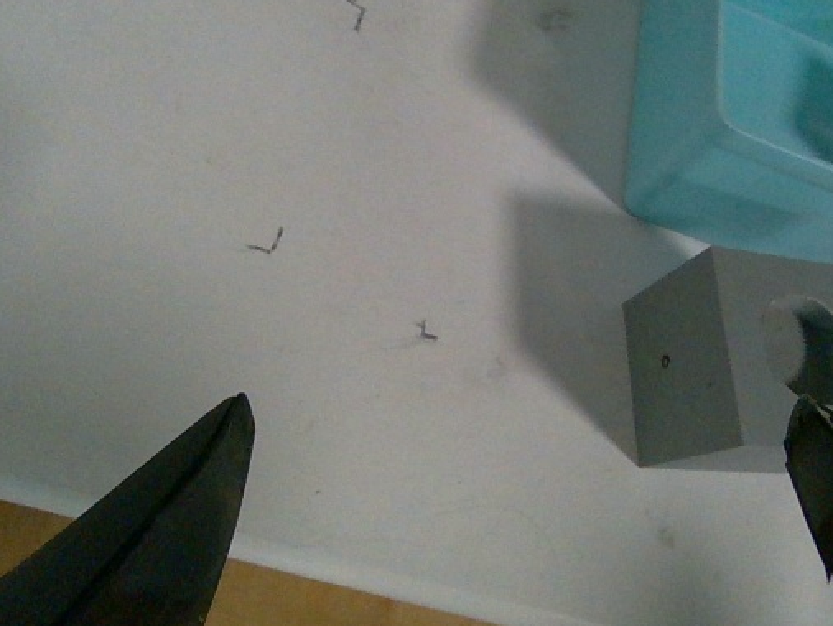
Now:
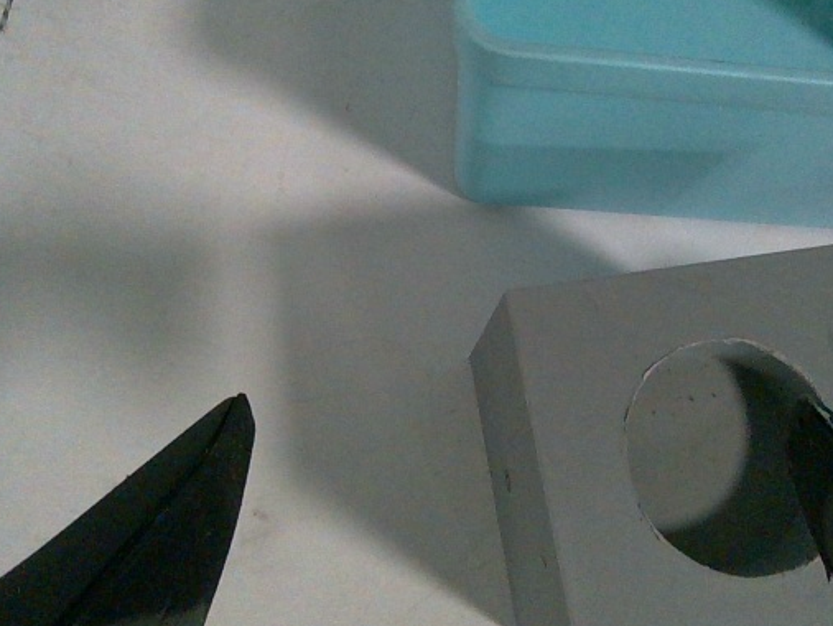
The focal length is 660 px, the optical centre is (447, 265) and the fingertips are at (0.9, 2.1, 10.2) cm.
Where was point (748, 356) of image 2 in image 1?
[812, 312]
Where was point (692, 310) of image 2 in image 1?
[792, 280]
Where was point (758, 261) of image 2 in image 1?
[825, 266]
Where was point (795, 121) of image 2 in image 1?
out of view
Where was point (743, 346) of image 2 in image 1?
[814, 303]
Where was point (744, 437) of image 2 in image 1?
[803, 353]
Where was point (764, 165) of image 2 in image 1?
[817, 228]
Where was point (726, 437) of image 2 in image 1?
[796, 350]
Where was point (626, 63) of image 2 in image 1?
[784, 150]
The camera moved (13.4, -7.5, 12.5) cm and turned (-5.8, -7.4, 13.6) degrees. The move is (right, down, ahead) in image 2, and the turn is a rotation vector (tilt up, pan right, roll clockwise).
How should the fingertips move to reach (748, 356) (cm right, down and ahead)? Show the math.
Match in image 1: (812, 312)
Lens distortion: small
Without the rotation = (812, 312) rotated by (5.8, 7.4, -13.6) degrees = (927, 141)
Disparity in y = 141 - 356 = -215 px
Pixels from centre = 141 - 265 = -124 px
Depth = (focal length * move down - pixels from centre * move ahead) / disparity = (660 * (-7.5) - (-124) * 12.5) / (-215) = (-4950 - (-1550)) / (-215) = -3400 / (-215) = 15.8 cm
Right of the camera = (x - centre x) * depth / focal length = (748 - 447) * 15.8 / 660 = 7.2 cm
Down from the camera = (y - centre y) * depth / focal length = (356 - 265) * 15.8 / 660 = 2.2 cm
Offset = (right, down, depth) - fingertips = (7.2, 2.2, 15.8) - (0.9, 2.1, 10.2) = (6.3, 0.1, 5.6) cm
Would the fingertips close on that exact spot? no
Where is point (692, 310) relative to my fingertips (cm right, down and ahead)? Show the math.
Match in image 1: (792, 280)
Lens distortion: small
Without the rotation = (792, 280) rotated by (5.8, 7.4, -13.6) degrees = (897, 112)
Disparity in x = 897 - 692 = 205 px
Pixels from centre = 897 - 447 = 450 px
Depth = (focal length * move right - pixels from centre * move ahead) / disparity = (660 * 13.4 - 450 * 12.5) / 205 = (8844 - 5625) / 205 = 3219 / 205 = 15.7 cm
Right of the camera = (x - centre x) * depth / focal length = (692 - 447) * 15.7 / 660 = 5.8 cm
Down from the camera = (y - centre y) * depth / focal length = (310 - 265) * 15.7 / 660 = 1.1 cm
Offset = (right, down, depth) - fingertips = (5.8, 1.1, 15.7) - (0.9, 2.1, 10.2) = (4.9, -1.0, 5.5) cm
Would the fingertips close on that exact spot? no
